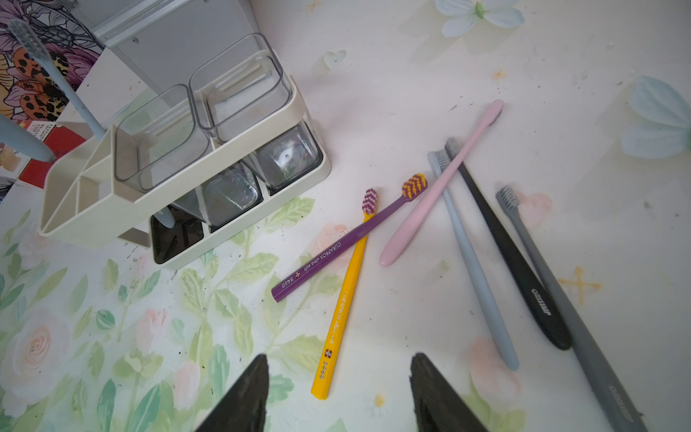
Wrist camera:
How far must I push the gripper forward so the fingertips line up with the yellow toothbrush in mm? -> Approx. 75 millimetres.
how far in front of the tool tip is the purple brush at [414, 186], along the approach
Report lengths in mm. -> The purple brush at [414, 186] is 150 millimetres ahead.
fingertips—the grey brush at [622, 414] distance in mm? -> Looks like 200 millimetres.
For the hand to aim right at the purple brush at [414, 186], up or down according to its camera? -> I'd say up.
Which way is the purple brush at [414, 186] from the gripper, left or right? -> Right!
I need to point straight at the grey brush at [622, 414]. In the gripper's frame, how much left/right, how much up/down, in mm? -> It's 181 millimetres to the right and 82 millimetres down.
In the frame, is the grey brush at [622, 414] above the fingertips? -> No.
